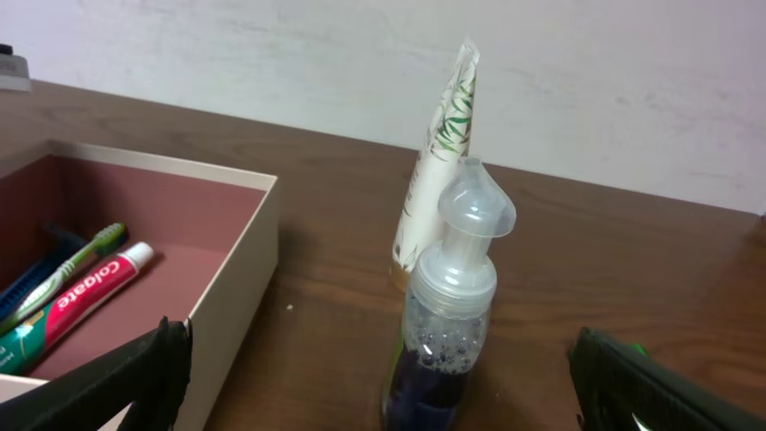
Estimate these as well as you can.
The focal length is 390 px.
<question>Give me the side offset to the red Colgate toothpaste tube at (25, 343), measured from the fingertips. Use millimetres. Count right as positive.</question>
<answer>-218</answer>
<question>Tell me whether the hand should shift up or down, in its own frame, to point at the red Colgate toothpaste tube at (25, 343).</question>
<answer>down</answer>
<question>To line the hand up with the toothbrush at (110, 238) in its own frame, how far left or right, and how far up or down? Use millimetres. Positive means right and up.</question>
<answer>(-219, -77)</answer>
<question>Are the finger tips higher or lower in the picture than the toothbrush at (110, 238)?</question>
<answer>Lower</answer>
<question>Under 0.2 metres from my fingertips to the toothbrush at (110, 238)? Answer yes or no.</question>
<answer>No</answer>
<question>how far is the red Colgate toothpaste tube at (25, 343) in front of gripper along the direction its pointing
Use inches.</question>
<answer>4.3</answer>
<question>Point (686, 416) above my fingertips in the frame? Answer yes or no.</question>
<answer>No</answer>
